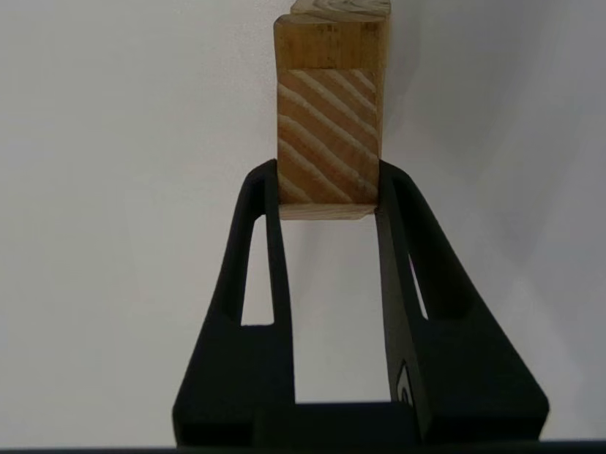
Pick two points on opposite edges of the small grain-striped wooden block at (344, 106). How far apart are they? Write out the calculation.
Real size: about 2.5 cm
Endpoints: (277, 106), (382, 106)
Size in the image = 382 - 277 = 105 px
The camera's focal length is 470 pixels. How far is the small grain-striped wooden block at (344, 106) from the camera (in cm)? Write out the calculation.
Distance = focal length * real size / size in the image = 470 * 2.5 / 105 = 11.2 cm
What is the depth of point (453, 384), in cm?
6.8
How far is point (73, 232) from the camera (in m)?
0.232
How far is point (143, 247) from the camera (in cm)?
23.1
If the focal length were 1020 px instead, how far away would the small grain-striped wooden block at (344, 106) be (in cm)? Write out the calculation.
Distance = focal length * real size / size in the image = 1020 * 2.5 / 105 = 24.3 cm
